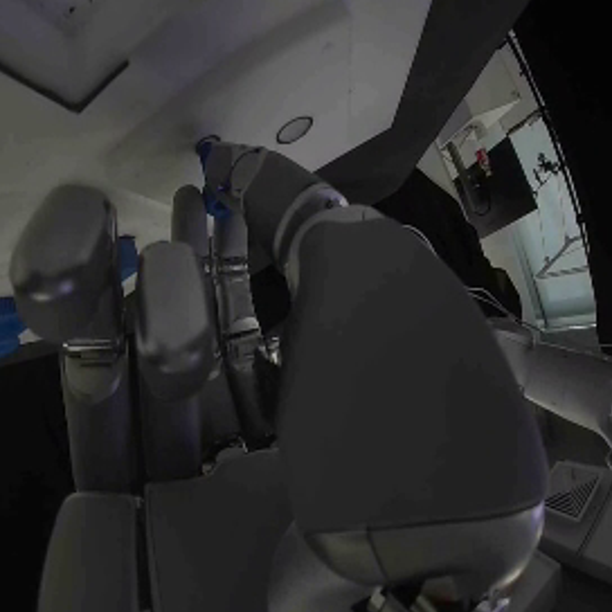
Operator: Estimate how far point 284,120 lies from point 203,10 in the physical scene.
Robot: 3.1 inches
Operator: I need to know: is point 253,111 over 8 inches from the camera? Reply YES or NO.
Robot: NO
Operator: Tell me the distance between the camera and point 489,158.
Robot: 53.3 inches
Operator: Next, the distance between point 471,64 and point 106,138.
Robot: 9.8 inches
Operator: Where along the depth axis is point 203,10, counting from the camera?
Robot: 2.5 inches
